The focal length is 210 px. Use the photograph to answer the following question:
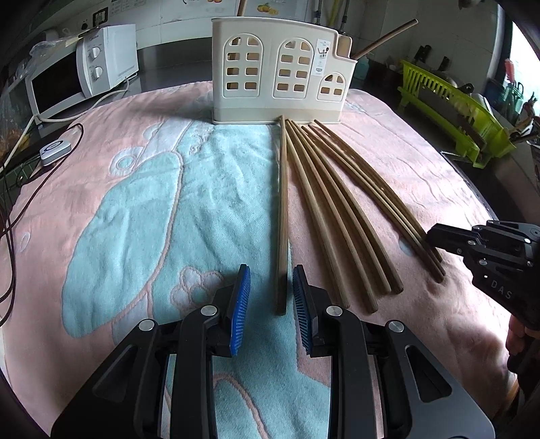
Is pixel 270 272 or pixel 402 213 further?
pixel 402 213

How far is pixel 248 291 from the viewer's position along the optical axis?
0.376ft

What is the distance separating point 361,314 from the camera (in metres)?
0.117

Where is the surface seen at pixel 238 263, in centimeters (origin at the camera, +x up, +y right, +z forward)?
(-2.9, -2.2, 13.3)

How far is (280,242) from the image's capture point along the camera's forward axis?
144mm

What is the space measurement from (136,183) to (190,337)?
0.164 meters

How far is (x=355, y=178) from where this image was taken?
0.657 ft

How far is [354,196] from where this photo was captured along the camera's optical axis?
0.178 meters

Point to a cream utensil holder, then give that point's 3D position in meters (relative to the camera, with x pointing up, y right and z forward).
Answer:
(279, 68), at (0.179, 0.009, 0.201)

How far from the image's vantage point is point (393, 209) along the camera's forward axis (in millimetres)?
177

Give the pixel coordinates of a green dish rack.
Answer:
(455,101)

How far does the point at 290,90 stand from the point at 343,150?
0.102 meters

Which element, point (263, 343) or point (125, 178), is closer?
point (263, 343)

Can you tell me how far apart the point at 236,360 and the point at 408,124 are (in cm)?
60.6

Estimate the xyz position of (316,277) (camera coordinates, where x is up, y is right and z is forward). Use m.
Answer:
(-0.039, 0.029, 0.133)

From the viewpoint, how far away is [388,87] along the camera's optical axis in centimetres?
70.7

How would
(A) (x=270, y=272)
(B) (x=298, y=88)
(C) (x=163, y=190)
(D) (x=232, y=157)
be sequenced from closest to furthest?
(A) (x=270, y=272), (C) (x=163, y=190), (D) (x=232, y=157), (B) (x=298, y=88)

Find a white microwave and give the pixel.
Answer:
(80, 78)

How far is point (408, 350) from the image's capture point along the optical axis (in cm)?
5.2

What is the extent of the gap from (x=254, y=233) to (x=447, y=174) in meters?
0.344
